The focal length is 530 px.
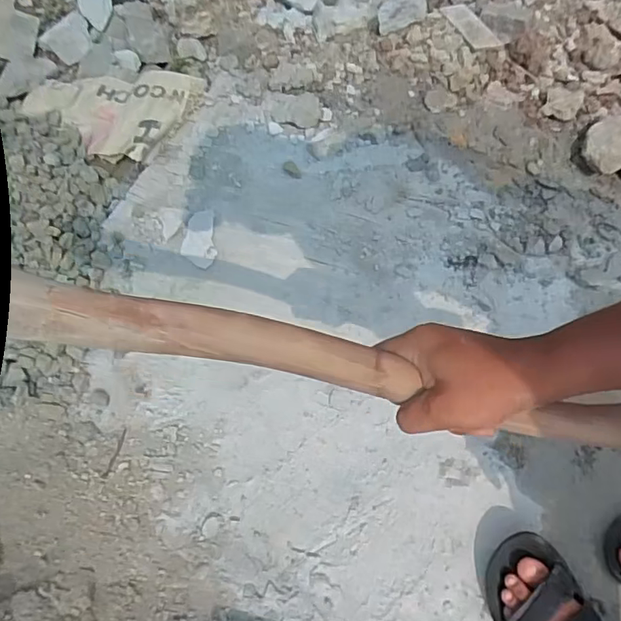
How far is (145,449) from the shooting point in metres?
0.734

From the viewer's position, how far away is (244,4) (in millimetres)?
1146

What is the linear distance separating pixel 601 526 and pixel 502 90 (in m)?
0.809

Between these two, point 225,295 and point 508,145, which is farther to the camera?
point 508,145

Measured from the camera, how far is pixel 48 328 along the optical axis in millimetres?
332

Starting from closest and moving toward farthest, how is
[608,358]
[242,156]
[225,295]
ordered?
[608,358] < [225,295] < [242,156]

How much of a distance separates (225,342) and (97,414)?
49.2 centimetres

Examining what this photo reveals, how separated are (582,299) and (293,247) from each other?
19.27 inches

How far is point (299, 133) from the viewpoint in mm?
1005

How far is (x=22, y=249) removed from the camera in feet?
2.651

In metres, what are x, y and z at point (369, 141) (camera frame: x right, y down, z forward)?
(0.112, -0.325, 1.008)

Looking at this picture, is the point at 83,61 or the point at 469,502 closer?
the point at 469,502

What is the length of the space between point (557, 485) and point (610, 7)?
1096mm

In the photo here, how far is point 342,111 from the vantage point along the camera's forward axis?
1.029 meters

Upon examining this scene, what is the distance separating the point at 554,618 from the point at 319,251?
0.601 meters

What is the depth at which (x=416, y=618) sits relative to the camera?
2.111ft

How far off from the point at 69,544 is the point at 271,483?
0.845ft

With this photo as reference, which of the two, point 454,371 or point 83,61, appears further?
point 83,61

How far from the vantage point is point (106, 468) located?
711 mm

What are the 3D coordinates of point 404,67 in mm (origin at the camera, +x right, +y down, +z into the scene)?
(192, -496, 1070)

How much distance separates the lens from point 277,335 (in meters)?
0.351

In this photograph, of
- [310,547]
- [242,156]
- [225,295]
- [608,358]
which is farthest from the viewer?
[242,156]

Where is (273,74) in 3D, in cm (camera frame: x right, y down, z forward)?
(-7.5, -47.9, 106.5)
